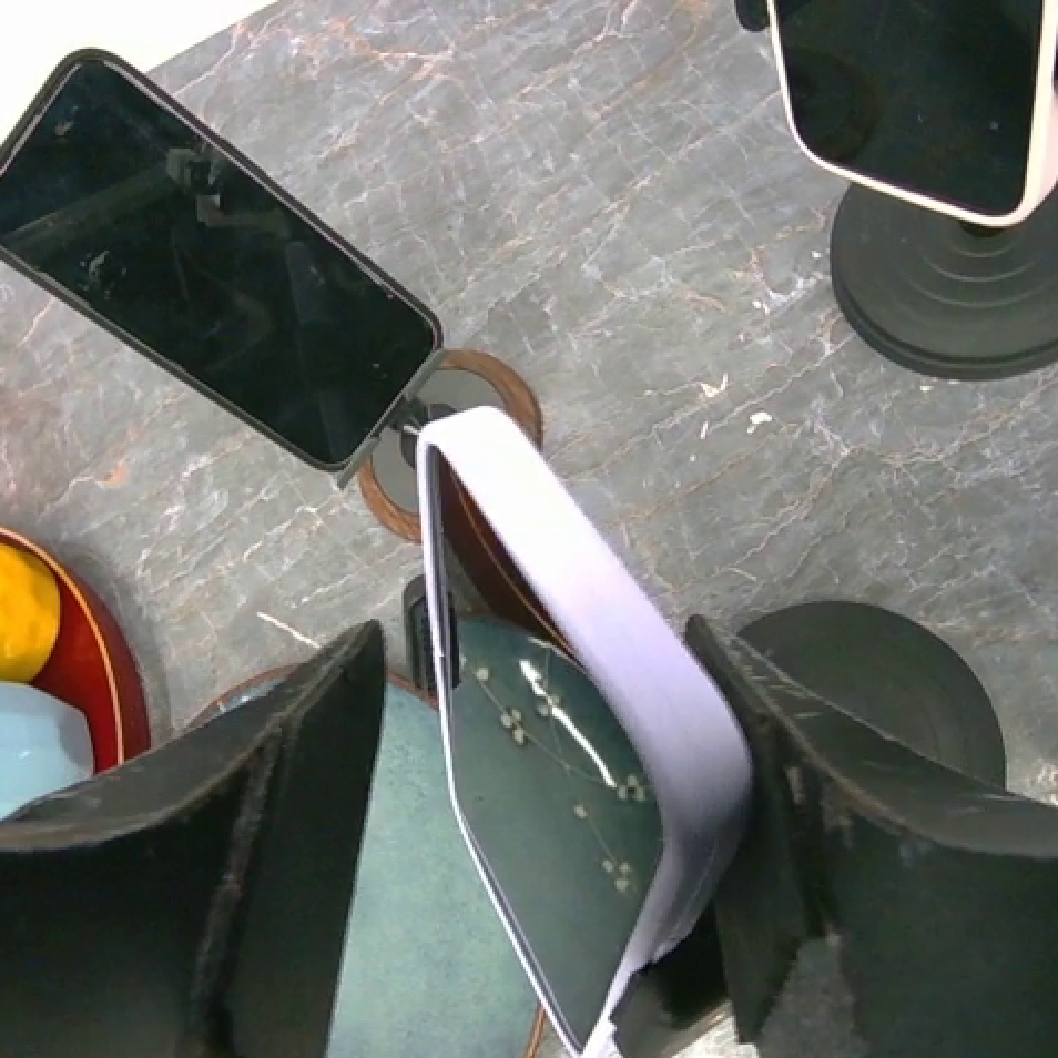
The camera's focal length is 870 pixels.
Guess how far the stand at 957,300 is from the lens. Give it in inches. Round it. 13 inches.
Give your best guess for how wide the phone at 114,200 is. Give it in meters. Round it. 0.07 meters.
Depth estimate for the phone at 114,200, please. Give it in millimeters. 282 millimeters.
